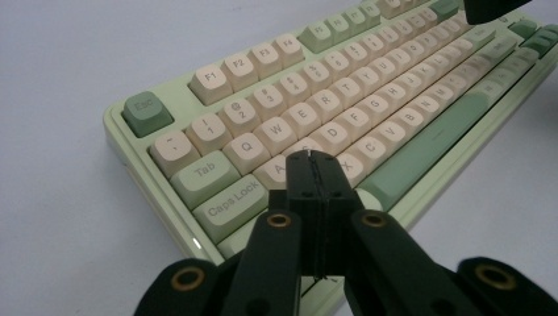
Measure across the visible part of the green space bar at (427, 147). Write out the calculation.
Real size ≈ 1.7 cm
Edges: (416, 136), (438, 158)
Apparent size = sqrt((438 - 416)^2 + (158 - 136)^2) = 31 px
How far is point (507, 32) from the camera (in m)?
0.252
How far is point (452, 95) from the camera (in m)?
0.182
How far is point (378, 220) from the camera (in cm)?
7.0
